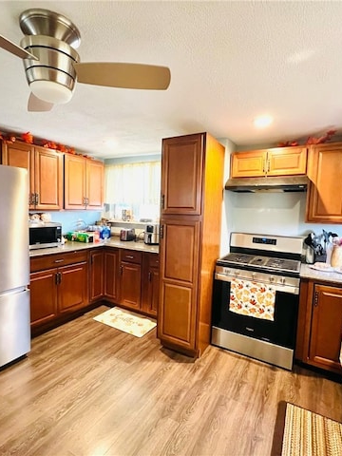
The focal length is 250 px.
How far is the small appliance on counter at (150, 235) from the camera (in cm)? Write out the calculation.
Opposite edges: (151, 224), (151, 245)
Real span ≈ 29.0 cm
Apparent span = 245 − 224 = 21 px
Depth = focal length × real span ÷ apparent span = 250 × 29.0 ÷ 21 = 345.2 cm
